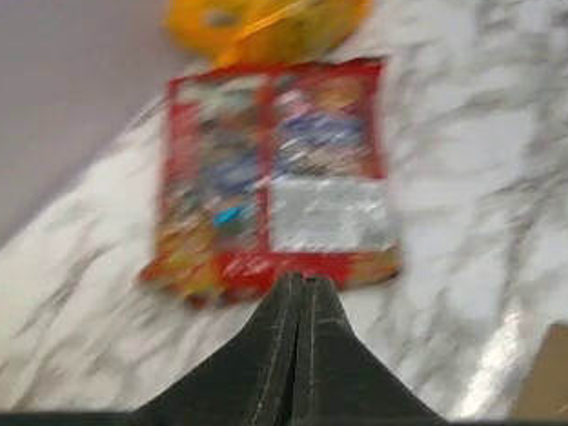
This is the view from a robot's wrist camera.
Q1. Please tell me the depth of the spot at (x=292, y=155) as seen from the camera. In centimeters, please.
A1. 61.0

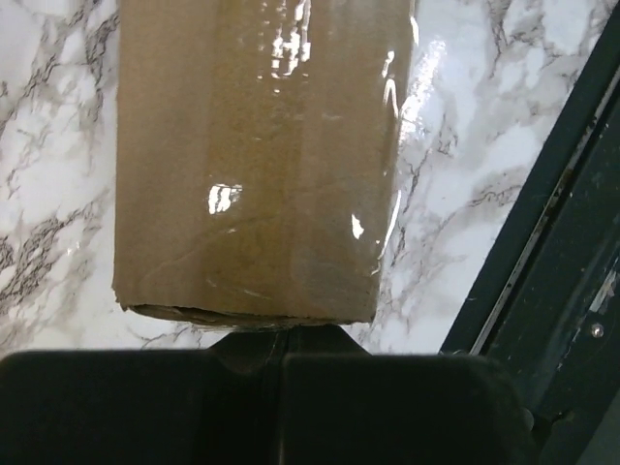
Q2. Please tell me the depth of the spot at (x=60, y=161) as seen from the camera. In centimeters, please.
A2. 24.9

